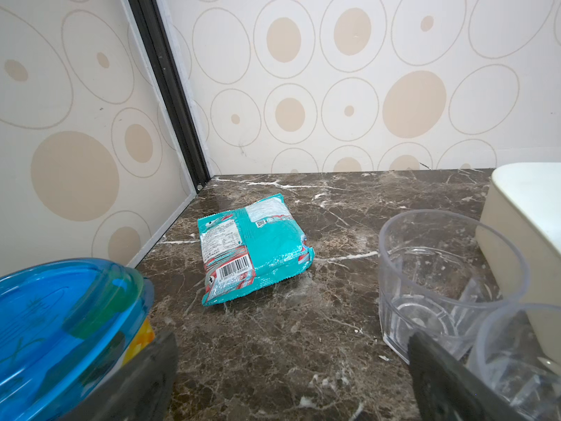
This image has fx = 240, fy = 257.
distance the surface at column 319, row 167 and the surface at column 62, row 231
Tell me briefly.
Roughly 16.2 inches.
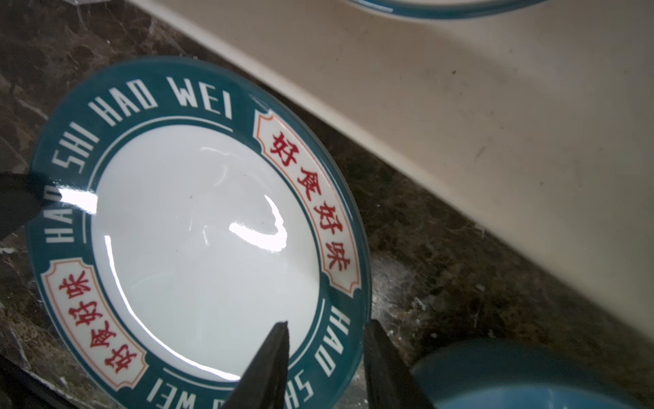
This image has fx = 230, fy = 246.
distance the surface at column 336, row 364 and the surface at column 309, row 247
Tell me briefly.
Roughly 2.2 inches.
